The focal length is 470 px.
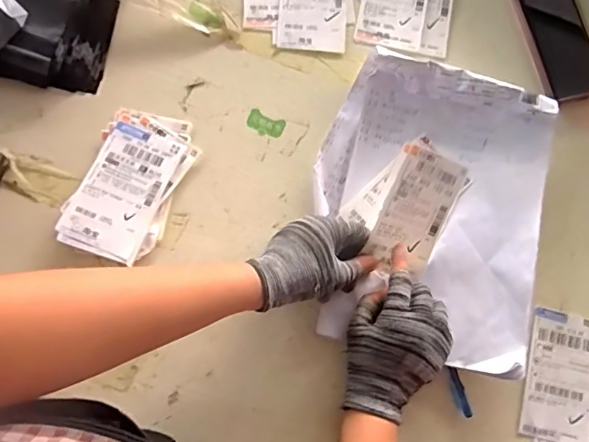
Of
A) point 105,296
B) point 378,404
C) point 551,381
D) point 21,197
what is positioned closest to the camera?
point 105,296

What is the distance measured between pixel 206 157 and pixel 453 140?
0.871 feet

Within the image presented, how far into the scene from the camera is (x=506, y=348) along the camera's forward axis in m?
0.436

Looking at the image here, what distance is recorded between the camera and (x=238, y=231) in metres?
0.492

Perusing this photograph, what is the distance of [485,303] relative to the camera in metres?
0.455

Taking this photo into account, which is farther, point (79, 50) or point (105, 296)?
point (79, 50)

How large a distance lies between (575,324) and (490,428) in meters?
0.141

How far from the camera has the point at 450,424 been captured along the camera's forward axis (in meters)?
0.445

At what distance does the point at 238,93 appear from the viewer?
0.523 meters

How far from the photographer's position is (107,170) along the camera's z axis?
1.648 ft

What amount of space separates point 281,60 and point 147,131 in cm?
16.5

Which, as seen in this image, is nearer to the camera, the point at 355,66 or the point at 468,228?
the point at 468,228

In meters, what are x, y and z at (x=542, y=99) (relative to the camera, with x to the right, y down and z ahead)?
(0.261, -0.128, 0.476)

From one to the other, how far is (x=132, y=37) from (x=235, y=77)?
11.7 cm

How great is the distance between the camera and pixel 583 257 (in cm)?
47.7

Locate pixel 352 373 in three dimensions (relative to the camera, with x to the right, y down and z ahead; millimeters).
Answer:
(55, 141, 428)

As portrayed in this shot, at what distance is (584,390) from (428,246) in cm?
21.5

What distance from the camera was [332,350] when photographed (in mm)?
464

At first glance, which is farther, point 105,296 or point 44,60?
point 44,60

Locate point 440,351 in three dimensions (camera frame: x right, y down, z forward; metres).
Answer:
(0.136, 0.122, 0.423)

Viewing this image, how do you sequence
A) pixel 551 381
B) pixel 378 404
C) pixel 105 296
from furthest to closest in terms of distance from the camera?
pixel 551 381 → pixel 378 404 → pixel 105 296

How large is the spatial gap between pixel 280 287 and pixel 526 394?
275mm

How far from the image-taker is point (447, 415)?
446mm
